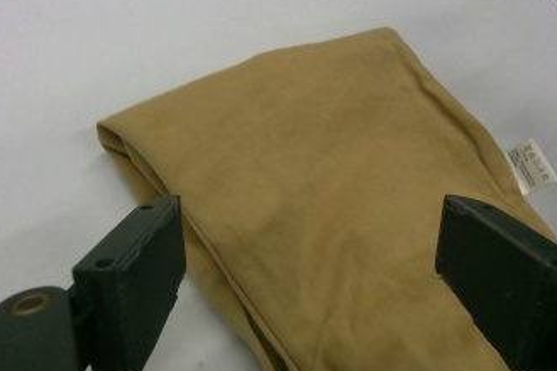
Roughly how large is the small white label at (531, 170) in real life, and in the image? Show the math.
True size ≈ 2.4 cm
Opposite edges: (519, 144), (540, 187)
Apparent size = √((540 - 519)² + (187 - 144)²) = 48 px
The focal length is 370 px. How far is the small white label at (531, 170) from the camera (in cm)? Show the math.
Depth = focal length × true size / apparent size = 370 × 2.4 / 48 = 18.5 cm
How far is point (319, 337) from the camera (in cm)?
13.2
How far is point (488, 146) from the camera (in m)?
0.200
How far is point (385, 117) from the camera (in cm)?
20.4
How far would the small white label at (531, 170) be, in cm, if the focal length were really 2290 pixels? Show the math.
Depth = focal length × true size / apparent size = 2290 × 2.4 / 48 = 114.5 cm
